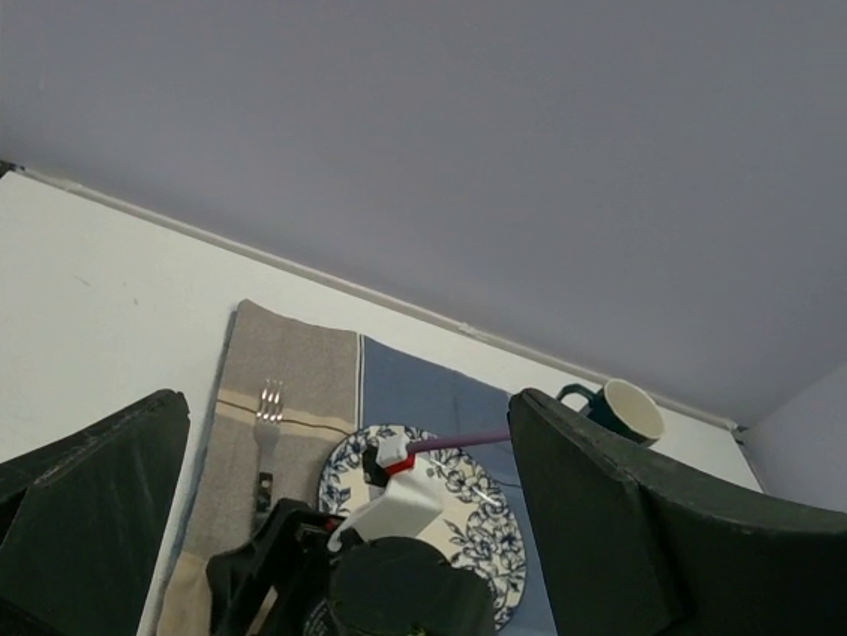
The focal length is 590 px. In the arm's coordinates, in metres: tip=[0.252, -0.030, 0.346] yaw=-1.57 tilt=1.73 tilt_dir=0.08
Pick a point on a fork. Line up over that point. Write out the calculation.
Fork: pixel (269, 414)
Where the gripper would land: below the image
Error right in the image ≈ 0.043 m
Error up in the image ≈ 0.272 m
Image right, in the arm's axes = (cos(yaw), sin(yaw)) = (cos(-1.57), sin(-1.57)) = (0.001, -1.000)
Image up, in the arm's axes = (-sin(yaw), cos(yaw)) = (1.000, 0.001)
Move = error right * image right + error up * image up = 0.043 * (0.001, -1.000) + 0.272 * (1.000, 0.001) = (0.272, -0.043) m
Target = tip + move = (0.252, -0.030) + (0.272, -0.043) = (0.524, -0.073) m
Length of the move = sqrt(0.272^2 + (-0.043)^2) = 0.275 m
Lined up already (within 0.02 m)? 0.275 >= 0.02, so no
